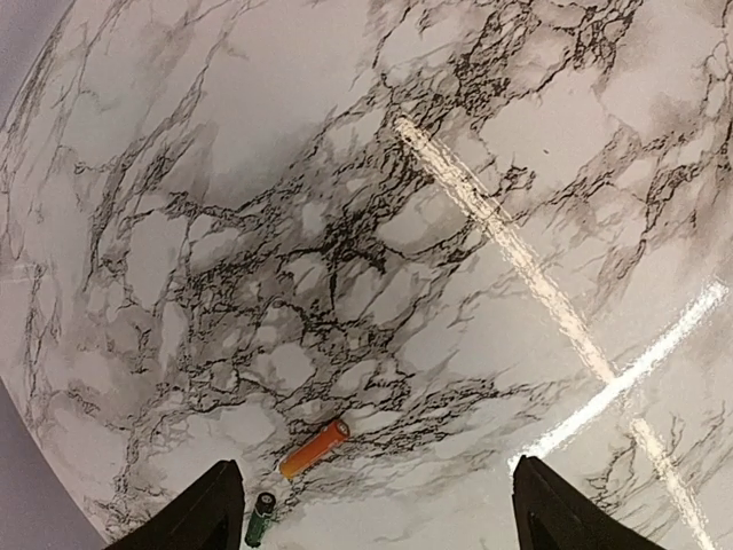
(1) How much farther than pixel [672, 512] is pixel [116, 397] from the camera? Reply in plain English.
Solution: From the viewpoint, pixel [116, 397] is farther than pixel [672, 512] by approximately 6.6 centimeters.
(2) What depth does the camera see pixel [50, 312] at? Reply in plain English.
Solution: Pixel [50, 312] sits 21.6 centimeters from the camera.
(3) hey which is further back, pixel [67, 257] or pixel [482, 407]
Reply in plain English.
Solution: In this photo, of pixel [67, 257] and pixel [482, 407], the more distant one is pixel [67, 257].
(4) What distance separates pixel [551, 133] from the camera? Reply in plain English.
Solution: Pixel [551, 133] sits 14.0 centimeters from the camera.
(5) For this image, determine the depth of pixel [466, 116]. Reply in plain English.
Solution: The camera is separated from pixel [466, 116] by 14.7 centimeters.
